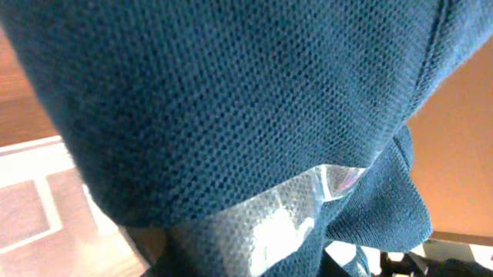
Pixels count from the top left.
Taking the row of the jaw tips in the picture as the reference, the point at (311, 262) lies below it.
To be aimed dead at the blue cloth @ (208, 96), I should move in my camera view up.
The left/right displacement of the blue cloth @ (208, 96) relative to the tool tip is 0.3in to the left.
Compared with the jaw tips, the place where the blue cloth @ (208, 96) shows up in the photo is higher.
